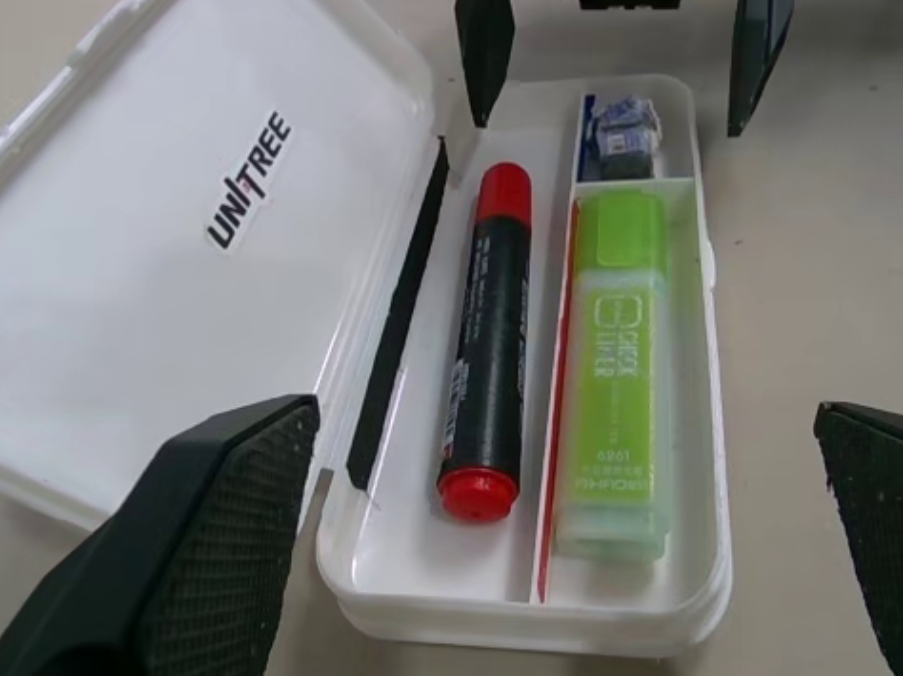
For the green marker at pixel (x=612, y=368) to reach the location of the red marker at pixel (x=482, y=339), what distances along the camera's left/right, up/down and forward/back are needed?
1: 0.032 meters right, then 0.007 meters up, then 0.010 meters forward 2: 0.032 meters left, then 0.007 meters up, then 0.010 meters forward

2

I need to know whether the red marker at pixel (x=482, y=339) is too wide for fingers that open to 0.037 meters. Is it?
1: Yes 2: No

2

